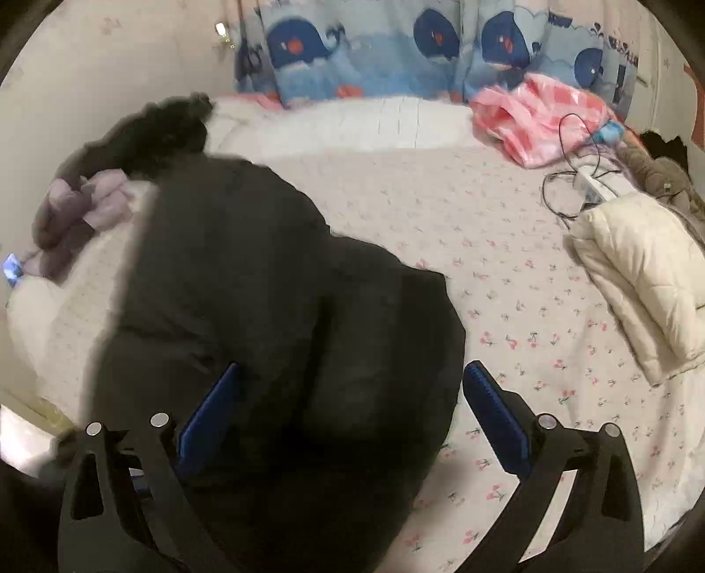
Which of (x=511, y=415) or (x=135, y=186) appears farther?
(x=135, y=186)

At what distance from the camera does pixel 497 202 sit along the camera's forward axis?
42.0cm

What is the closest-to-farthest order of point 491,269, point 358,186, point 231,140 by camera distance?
point 491,269, point 358,186, point 231,140

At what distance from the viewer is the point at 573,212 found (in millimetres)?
387

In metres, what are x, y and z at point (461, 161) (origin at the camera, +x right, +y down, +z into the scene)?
(0.246, -0.276, 0.520)

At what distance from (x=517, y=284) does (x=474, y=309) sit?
0.255ft

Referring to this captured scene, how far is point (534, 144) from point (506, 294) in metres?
0.474

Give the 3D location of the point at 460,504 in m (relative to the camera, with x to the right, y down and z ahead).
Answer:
(0.095, 0.187, 0.164)

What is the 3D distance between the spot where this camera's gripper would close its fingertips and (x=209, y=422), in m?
0.074

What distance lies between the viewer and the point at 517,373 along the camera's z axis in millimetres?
233

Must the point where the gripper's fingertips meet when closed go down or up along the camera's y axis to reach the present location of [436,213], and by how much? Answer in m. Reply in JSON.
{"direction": "up", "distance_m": 0.155}

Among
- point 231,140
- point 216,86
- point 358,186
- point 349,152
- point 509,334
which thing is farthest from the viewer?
point 216,86

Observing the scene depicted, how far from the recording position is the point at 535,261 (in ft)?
1.063

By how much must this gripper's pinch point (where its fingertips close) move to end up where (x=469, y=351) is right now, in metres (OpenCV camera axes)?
(0.124, 0.032, 0.134)

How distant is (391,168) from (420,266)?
0.292m

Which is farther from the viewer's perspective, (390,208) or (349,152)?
(349,152)

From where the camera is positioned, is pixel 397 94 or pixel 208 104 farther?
pixel 397 94

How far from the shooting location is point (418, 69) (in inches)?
28.75

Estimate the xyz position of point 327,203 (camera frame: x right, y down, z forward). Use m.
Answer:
(-0.042, -0.155, 0.487)

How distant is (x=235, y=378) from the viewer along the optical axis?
10.3cm

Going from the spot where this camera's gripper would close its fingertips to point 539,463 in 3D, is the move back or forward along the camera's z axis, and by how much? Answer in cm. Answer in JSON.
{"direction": "back", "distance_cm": 8.4}

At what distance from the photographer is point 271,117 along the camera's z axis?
0.848 m

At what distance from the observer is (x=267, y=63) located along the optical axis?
805mm

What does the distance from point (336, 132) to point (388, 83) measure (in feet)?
1.202

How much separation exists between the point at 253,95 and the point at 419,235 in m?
0.993

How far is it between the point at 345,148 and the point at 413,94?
455 mm

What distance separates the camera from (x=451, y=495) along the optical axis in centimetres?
17.1
